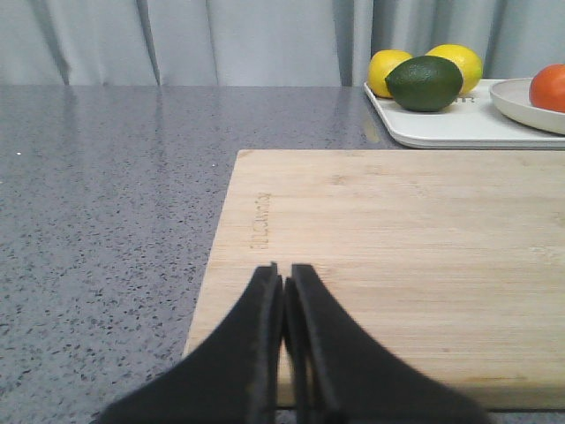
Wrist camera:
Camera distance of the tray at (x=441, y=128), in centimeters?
It's roughly 47.2 centimeters from the lens.
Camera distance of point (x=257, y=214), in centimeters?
It's roughly 27.2 centimeters from the lens.
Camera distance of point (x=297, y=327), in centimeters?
It's roughly 9.7 centimeters from the lens.
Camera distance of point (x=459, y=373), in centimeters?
It's roughly 16.5 centimeters from the lens.
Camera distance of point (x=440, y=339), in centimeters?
It's roughly 18.0 centimeters from the lens.
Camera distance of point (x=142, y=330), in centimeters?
It's roughly 20.5 centimeters from the lens.
